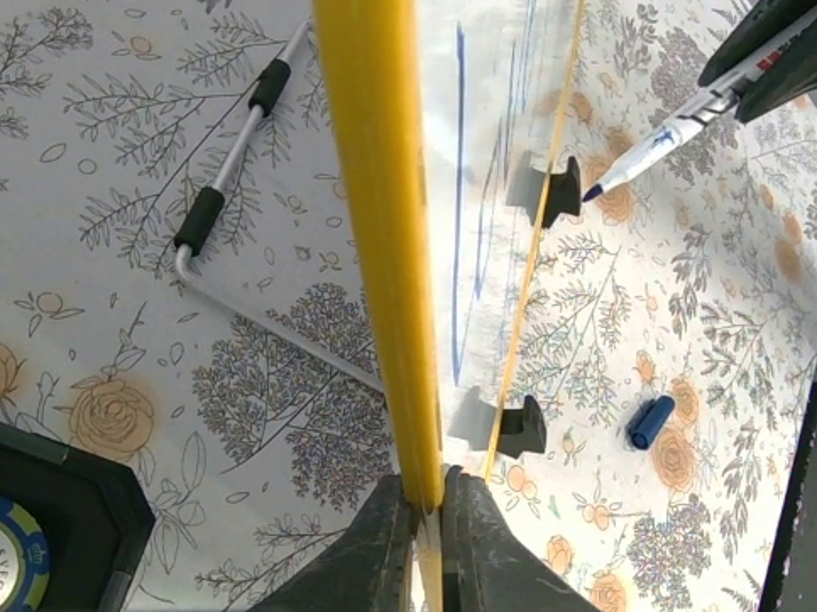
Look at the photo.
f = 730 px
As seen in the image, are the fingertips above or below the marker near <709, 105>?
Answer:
Below
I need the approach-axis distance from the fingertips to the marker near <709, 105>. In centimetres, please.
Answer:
Approximately 13.5 centimetres
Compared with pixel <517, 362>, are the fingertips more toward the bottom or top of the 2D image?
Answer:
Bottom
